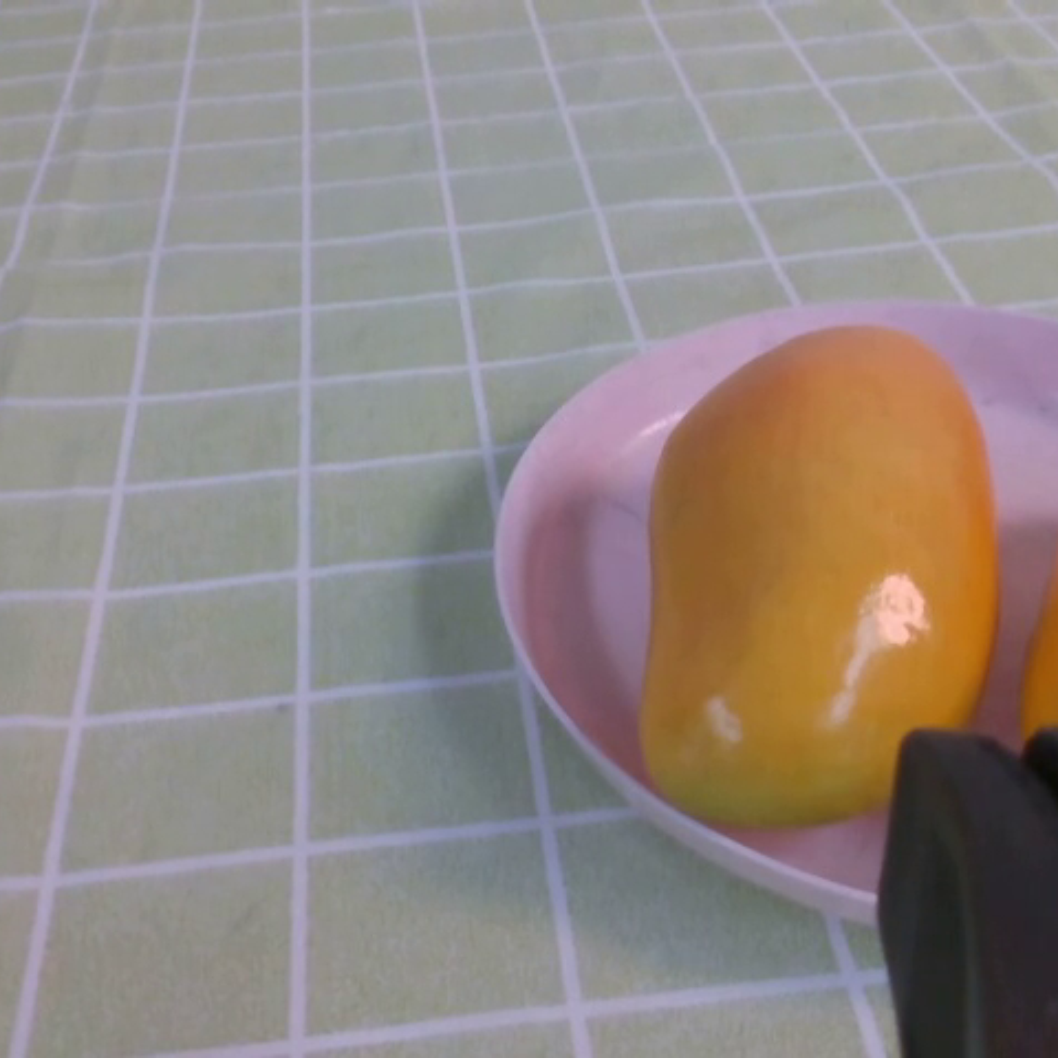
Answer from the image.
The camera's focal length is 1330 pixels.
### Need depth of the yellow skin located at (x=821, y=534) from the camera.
~9.2 inches

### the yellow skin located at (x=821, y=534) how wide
~2.5 inches

